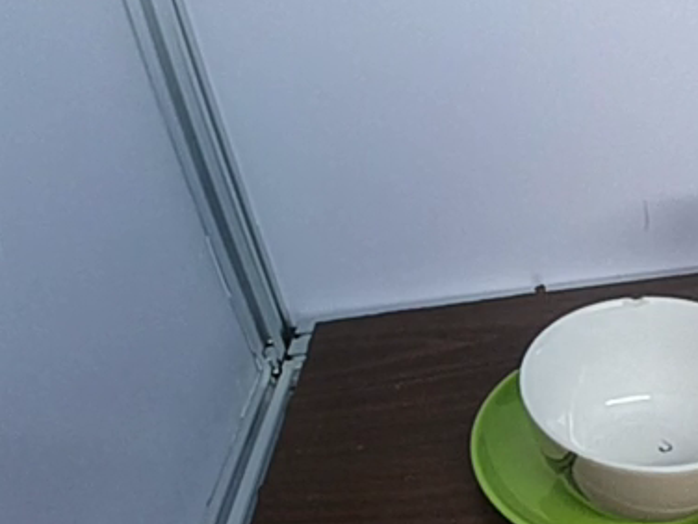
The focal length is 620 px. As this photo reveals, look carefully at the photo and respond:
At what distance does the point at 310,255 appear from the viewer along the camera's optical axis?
496 mm

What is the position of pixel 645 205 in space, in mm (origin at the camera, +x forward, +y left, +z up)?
(437, -223, 48)

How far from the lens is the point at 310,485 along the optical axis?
1.074ft

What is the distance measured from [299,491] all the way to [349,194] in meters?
0.229

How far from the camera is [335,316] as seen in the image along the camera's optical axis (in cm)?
51.6

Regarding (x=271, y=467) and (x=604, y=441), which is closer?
(x=604, y=441)

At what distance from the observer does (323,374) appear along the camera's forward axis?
0.423 metres

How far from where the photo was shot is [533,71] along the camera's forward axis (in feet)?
1.349

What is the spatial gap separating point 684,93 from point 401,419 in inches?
11.97

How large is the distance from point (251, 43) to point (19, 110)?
0.194 metres

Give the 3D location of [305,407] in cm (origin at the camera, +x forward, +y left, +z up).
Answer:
(39.3, 2.8, -9.3)

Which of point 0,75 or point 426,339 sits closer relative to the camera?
point 0,75

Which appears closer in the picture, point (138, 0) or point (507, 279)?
point (138, 0)

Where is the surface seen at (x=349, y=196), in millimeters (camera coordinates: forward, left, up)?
(471, -1, 50)

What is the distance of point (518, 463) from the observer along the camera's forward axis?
285 millimetres

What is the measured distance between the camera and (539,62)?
0.408 m

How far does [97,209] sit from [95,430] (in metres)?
0.124

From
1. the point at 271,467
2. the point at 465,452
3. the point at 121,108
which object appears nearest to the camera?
the point at 465,452

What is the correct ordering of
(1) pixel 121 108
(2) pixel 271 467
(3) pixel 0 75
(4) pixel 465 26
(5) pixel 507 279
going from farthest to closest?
(5) pixel 507 279 → (4) pixel 465 26 → (1) pixel 121 108 → (2) pixel 271 467 → (3) pixel 0 75

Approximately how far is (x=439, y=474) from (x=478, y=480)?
40mm

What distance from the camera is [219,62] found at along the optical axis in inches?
17.31

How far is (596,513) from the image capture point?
242 millimetres

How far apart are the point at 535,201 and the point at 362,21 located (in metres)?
0.181
